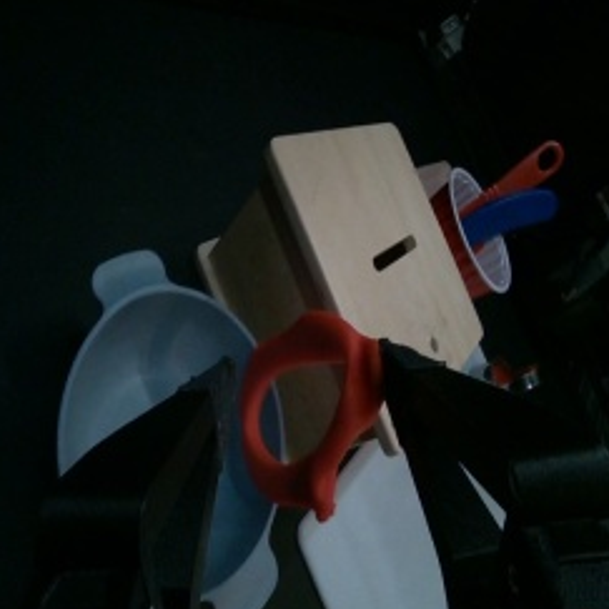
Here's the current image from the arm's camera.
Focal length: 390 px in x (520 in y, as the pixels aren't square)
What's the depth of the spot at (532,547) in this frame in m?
0.070

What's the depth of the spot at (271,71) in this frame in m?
0.418

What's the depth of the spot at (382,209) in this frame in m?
0.266

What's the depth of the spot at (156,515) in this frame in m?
0.075

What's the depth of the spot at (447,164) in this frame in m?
0.629

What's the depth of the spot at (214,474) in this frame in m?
0.118

